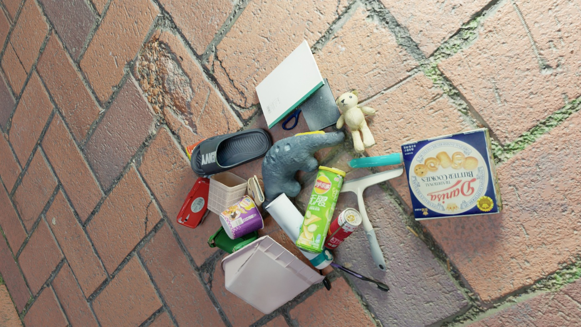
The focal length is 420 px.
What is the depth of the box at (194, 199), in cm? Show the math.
Opposite edges: (208, 178), (185, 226)
Real size ≈ 17.6 cm
Apparent size = √((208 - 185)² + (226 - 178)²) = 53 px
Depth = focal length × real size / apparent size = 420 × 17.6 / 53 = 139.5 cm
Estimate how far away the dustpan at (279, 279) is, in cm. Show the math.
Opposite edges: (221, 261), (324, 277)
Real size ≈ 29.7 cm
Apparent size = √((324 - 221)² + (277 - 261)²) = 104 px
Depth = focal length × real size / apparent size = 420 × 29.7 / 104 = 119.9 cm
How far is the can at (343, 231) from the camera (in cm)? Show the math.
Opposite edges: (358, 211), (324, 244)
Real size ≈ 12.1 cm
Apparent size = √((358 - 324)² + (244 - 211)²) = 47 px
Depth = focal length × real size / apparent size = 420 × 12.1 / 47 = 108.1 cm
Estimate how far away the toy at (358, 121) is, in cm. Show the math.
Opposite edges: (355, 90), (356, 151)
Real size ≈ 15.0 cm
Apparent size = √((356 - 355)² + (151 - 90)²) = 61 px
Depth = focal length × real size / apparent size = 420 × 15.0 / 61 = 103.3 cm
